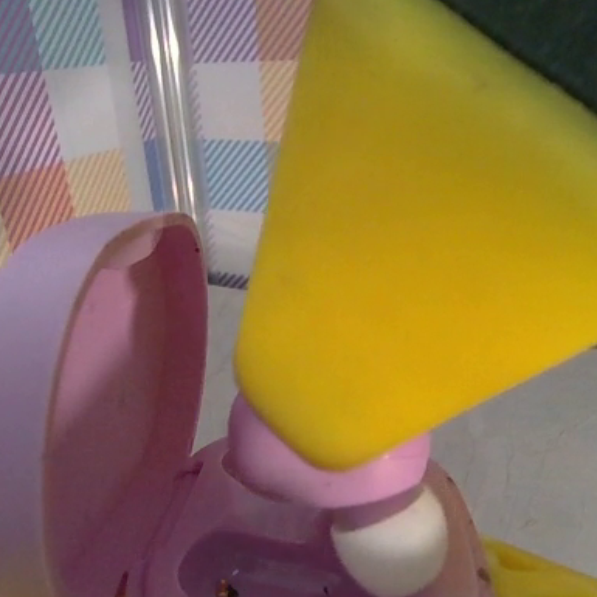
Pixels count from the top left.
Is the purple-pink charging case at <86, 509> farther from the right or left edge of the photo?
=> right
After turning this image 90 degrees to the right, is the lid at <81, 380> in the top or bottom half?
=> top
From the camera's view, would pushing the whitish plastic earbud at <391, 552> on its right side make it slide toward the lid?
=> yes
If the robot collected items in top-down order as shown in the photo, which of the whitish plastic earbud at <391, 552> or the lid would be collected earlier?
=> the lid
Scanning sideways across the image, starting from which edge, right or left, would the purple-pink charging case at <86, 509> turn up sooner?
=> left
